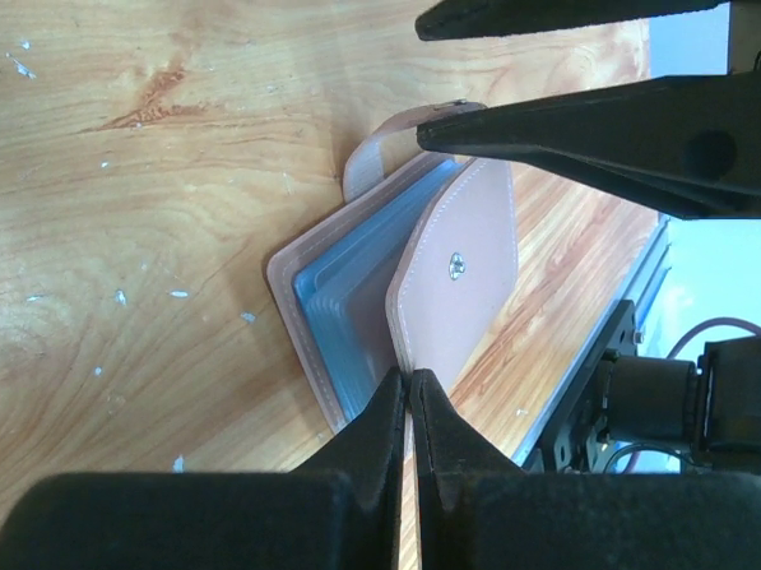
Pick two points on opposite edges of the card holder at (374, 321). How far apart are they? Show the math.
True size ≈ 8.0 cm
Edges: (357, 149), (452, 381)
Size in pixels = sqrt((452 - 357)^2 + (381 - 149)^2) = 251 px
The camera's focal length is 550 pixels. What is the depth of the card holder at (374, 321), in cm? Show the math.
Depth = focal length * true size / size in pixels = 550 * 8.0 / 251 = 17.5 cm
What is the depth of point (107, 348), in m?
0.117
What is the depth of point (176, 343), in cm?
13.0
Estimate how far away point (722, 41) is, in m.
0.525
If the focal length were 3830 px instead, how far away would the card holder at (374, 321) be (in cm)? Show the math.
Depth = focal length * true size / size in pixels = 3830 * 8.0 / 251 = 122.1 cm
